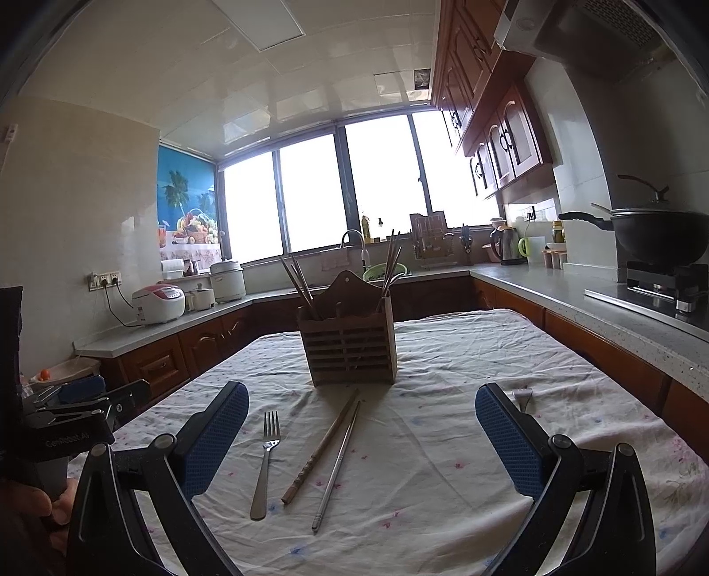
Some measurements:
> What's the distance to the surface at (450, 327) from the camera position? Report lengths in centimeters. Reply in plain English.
From the lens, the surface at (450, 327) is about 65.9 centimeters away.
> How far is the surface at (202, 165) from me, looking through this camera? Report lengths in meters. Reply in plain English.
Looking through the camera, the surface at (202, 165) is about 2.139 meters away.
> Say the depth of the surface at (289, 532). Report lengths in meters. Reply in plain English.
From the viewpoint of this photo, the surface at (289, 532) is 0.159 meters away.
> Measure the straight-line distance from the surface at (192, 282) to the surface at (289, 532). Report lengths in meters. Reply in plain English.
The surface at (192, 282) and the surface at (289, 532) sit about 2.161 meters from each other.
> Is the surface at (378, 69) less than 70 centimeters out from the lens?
No
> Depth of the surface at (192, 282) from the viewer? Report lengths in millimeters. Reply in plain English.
The depth of the surface at (192, 282) is 1871 millimeters.
